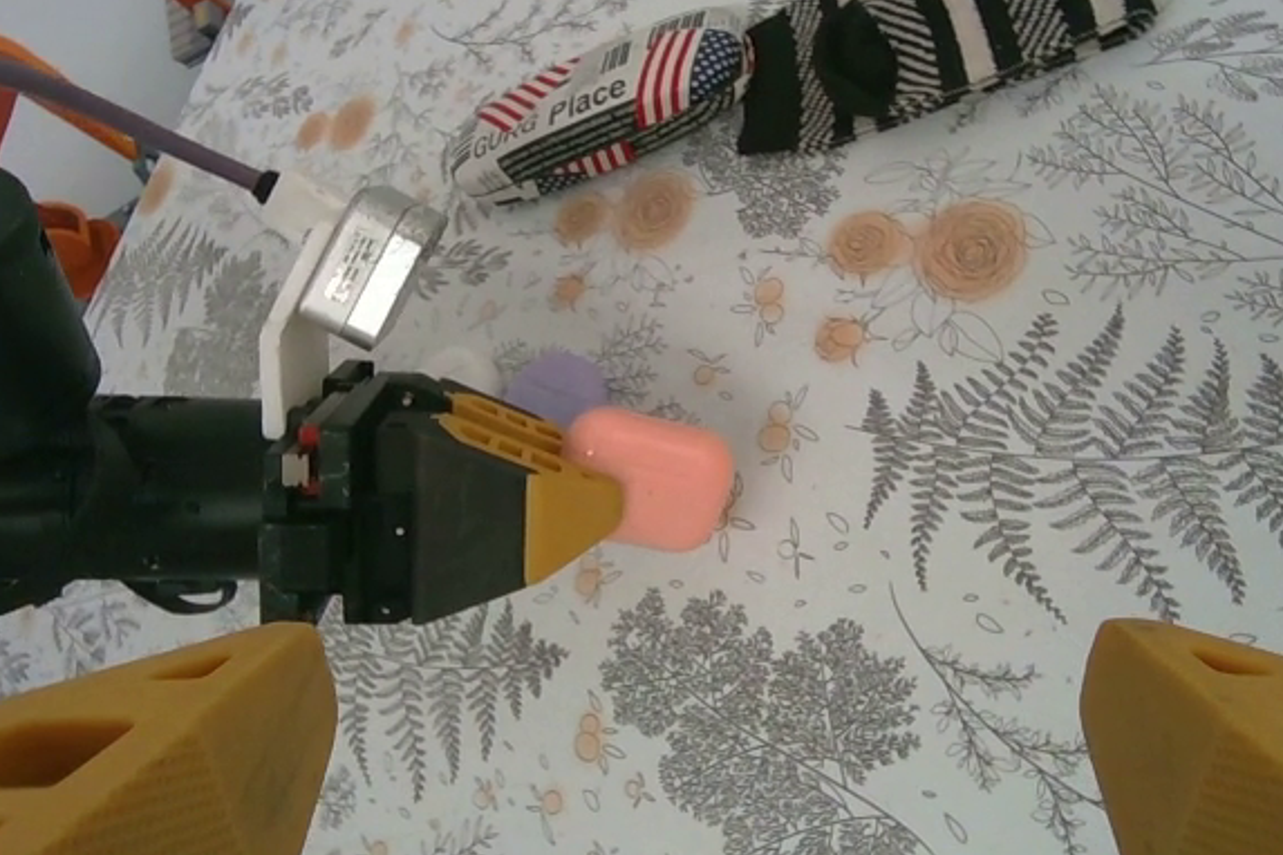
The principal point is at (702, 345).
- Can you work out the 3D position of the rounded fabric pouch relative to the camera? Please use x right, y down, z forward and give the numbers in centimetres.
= (-4.5, -10.7, 39.2)
